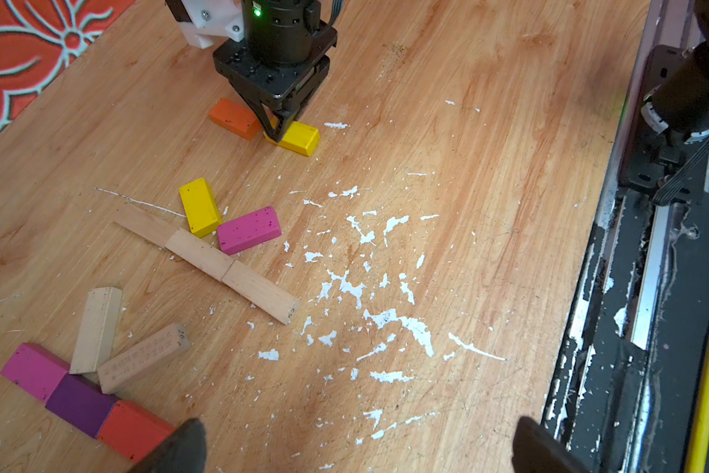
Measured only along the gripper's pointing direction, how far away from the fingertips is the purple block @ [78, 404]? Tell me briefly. The along-axis distance from the fingertips to the purple block @ [78, 404] works out to 121 millimetres.
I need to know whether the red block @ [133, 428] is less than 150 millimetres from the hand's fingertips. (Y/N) N.
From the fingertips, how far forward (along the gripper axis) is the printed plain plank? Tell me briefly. To be level with the printed plain plank, the gripper must still advance 146 millimetres.
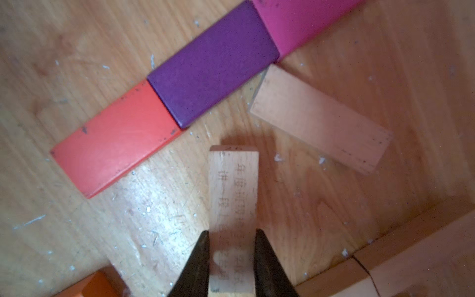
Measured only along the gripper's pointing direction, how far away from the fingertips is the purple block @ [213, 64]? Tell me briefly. The along-axis distance from the fingertips to the purple block @ [213, 64] works out to 25 millimetres.
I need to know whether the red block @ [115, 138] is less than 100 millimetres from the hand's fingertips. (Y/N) Y.
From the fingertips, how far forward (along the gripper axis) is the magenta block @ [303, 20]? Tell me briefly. To be level with the magenta block @ [303, 20], the gripper must still advance 34 millimetres.
